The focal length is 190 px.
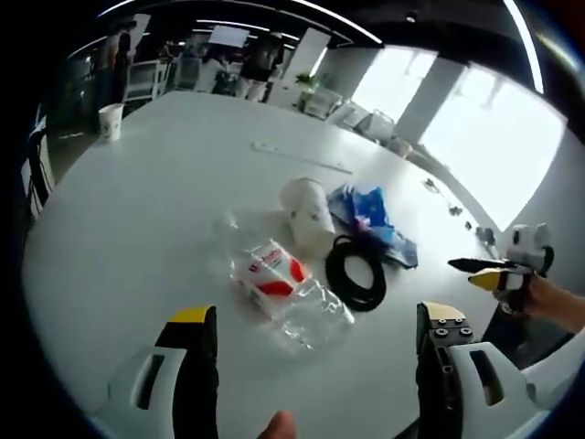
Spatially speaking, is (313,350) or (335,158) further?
(335,158)

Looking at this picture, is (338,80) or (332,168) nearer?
(332,168)

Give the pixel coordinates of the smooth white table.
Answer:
[137,201]

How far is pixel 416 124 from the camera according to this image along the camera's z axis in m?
2.292

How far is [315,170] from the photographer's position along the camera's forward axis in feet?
1.527

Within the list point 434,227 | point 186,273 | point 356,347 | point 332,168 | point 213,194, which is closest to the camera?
point 186,273

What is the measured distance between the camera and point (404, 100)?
249.5cm

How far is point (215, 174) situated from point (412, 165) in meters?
1.404

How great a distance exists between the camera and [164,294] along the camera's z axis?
0.145 m

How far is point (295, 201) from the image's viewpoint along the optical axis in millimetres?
253

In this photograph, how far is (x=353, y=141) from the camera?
0.893 metres

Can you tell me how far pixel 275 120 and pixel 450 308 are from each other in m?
0.760

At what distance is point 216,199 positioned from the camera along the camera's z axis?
264 mm

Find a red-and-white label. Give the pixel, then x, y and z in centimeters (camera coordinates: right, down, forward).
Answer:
[285,291], at (-2.1, 5.5, 15.5)

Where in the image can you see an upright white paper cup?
(111, 120)

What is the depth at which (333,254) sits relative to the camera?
0.273 metres

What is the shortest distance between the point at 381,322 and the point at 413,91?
3513mm

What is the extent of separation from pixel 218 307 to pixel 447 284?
1.541 ft

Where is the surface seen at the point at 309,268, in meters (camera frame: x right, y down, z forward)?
(-0.002, 0.057, 0.250)

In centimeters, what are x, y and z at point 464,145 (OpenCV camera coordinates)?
(191.1, -98.6, 169.0)

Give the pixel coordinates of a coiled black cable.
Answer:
(355, 273)
